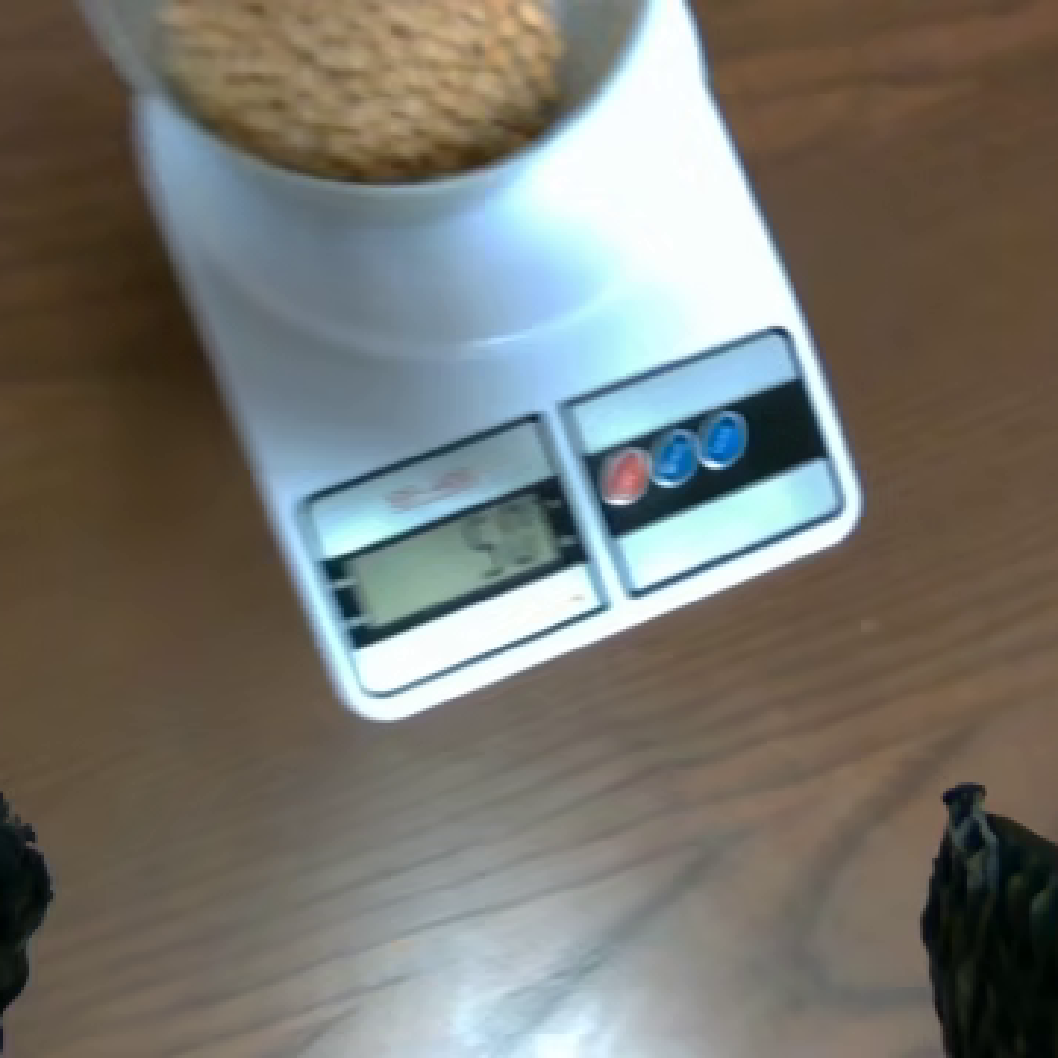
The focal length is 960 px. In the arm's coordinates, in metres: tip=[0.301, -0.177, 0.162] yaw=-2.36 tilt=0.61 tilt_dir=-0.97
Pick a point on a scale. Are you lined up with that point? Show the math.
Scale: at (506, 342)
Spot straight below the gripper: (412, 741)
Gap right in the picture ≈ 0.020 m
Gap up in the picture ≈ 0.100 m
Picture right, in the arm's axes = (cos(yaw), sin(yaw)) = (cos(-2.36), sin(-2.36)) = (-0.710, -0.704)
Picture up, in the arm's axes = (-sin(yaw), cos(yaw)) = (0.704, -0.710)
Move = gap right × picture right + gap up × picture up = 0.020 × (-0.710, -0.704) + 0.100 × (0.704, -0.710) = (0.056, -0.085) m
New position = tip + move = (0.301, -0.177) + (0.056, -0.085) = (0.357, -0.262) m
Length of the move = √(0.056² + (-0.085)²) = 0.102 m
Lined up (within 0.02 m)? 0.102 ≥ 0.02, so no
